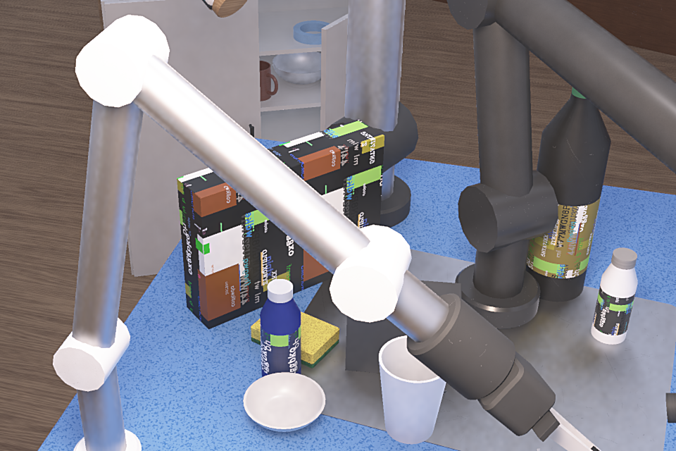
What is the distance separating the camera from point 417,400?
1.11 meters

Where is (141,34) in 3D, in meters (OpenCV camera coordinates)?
(-0.159, -0.155, 0.820)

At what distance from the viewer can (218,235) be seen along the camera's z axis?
126.1 cm

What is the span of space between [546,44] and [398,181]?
1.749 feet

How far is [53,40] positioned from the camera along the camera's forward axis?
170.90 inches

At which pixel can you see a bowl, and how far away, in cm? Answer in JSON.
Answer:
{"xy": [284, 401], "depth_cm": 121.0}

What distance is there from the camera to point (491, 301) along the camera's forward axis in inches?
52.46

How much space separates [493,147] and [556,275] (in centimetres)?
23.1

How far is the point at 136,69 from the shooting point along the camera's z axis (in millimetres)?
798

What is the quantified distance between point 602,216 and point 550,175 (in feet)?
1.05

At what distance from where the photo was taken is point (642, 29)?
436.0 cm

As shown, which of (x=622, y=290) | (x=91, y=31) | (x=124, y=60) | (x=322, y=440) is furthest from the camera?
(x=91, y=31)

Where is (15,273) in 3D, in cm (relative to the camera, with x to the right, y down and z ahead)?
(-93.1, 13.9, 291.5)

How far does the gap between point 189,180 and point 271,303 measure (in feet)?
0.63

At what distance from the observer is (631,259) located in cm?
125.8

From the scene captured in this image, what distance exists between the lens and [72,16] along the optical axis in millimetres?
4574

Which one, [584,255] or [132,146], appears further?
[584,255]

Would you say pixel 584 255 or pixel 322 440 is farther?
pixel 584 255
